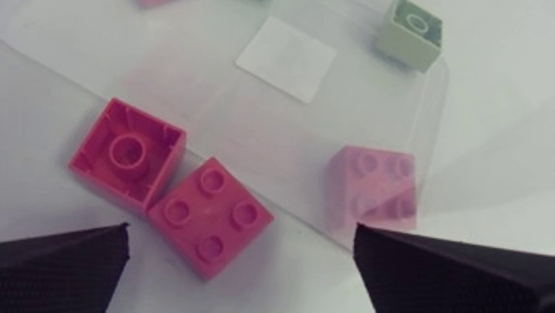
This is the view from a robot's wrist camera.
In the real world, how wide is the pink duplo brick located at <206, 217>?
~1.2 in.
